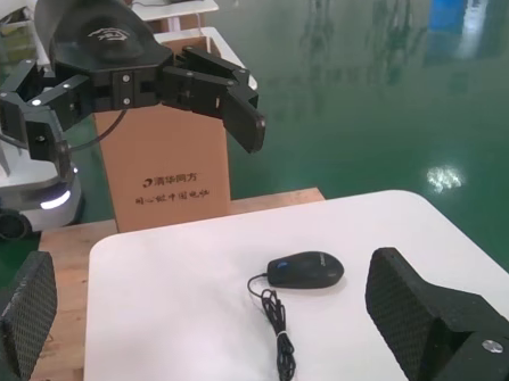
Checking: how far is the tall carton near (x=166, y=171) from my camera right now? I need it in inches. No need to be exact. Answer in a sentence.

The distance between the lens and the tall carton near (x=166, y=171) is 61 inches.

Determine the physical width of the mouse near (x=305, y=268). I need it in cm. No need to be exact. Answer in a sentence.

The mouse near (x=305, y=268) measures 6 centimeters across.

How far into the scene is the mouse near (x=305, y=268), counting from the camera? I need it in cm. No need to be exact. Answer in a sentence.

The mouse near (x=305, y=268) sits 68 centimeters from the camera.

